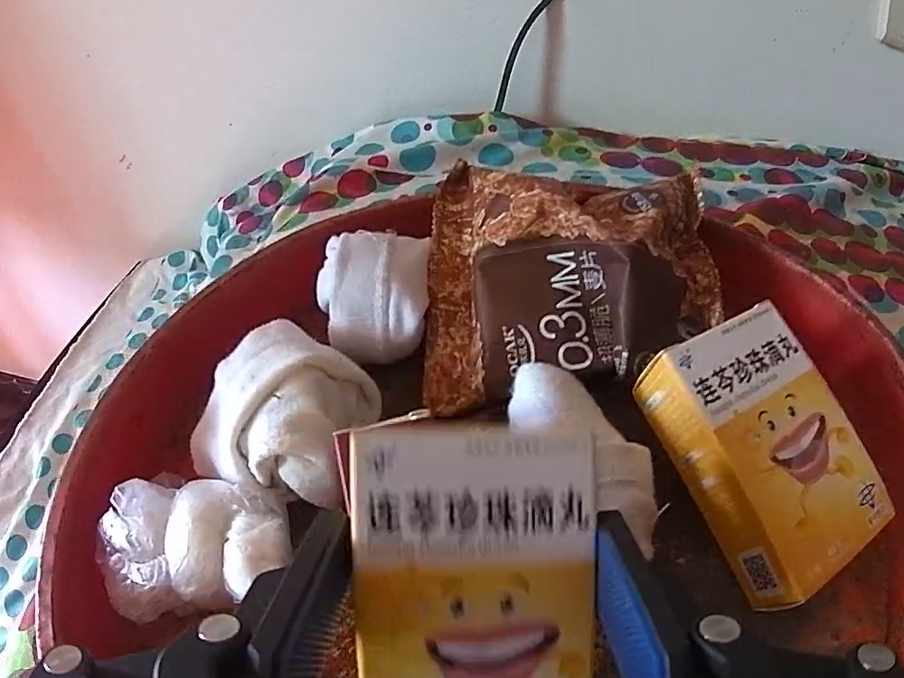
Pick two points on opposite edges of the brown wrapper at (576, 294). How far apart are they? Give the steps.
Real size ≈ 12.1 cm
Opposite edges: (428, 288), (721, 300)
Size in pixels = √((721 - 428)² + (300 - 288)²) = 293 px
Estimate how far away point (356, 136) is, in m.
0.44
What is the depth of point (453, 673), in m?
0.10
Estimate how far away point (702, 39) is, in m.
0.33
